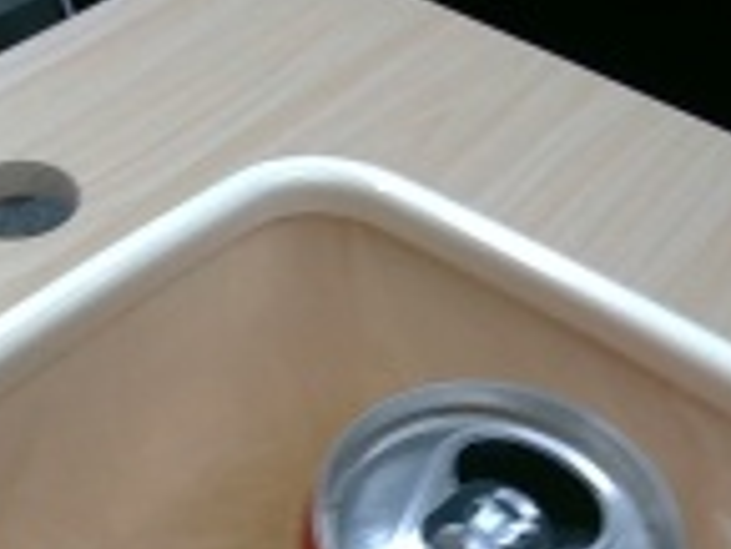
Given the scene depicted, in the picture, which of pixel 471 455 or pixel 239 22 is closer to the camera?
pixel 471 455

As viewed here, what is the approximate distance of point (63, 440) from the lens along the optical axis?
0.660ft

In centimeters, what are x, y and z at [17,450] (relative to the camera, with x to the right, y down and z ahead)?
(-6.2, 3.2, 19.2)

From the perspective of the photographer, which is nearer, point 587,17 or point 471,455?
point 471,455

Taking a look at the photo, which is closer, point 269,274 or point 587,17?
point 269,274

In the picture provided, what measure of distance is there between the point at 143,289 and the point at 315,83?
33.0 centimetres

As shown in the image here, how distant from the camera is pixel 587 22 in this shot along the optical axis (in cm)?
104.1

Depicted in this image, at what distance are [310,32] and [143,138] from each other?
0.385 feet

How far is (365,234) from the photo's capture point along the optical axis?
23.3 centimetres

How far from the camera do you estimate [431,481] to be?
6.43 inches

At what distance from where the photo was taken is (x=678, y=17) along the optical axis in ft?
3.156

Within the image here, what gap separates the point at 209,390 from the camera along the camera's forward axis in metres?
0.235

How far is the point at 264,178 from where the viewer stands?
0.735ft

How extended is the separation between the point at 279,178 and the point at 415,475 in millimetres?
83

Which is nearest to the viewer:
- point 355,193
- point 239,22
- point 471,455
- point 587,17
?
point 471,455

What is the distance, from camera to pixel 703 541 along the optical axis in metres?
0.216

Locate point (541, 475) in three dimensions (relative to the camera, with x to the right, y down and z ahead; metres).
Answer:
(0.027, 0.031, 0.167)

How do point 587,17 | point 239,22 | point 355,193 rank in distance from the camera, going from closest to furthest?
point 355,193
point 239,22
point 587,17

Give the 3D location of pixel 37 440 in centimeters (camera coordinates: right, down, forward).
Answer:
(-6.0, 3.0, 19.5)

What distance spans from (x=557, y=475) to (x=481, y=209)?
0.997 feet

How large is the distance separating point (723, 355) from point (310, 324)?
0.091 m

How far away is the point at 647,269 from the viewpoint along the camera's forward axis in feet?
1.469

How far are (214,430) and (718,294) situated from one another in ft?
0.874
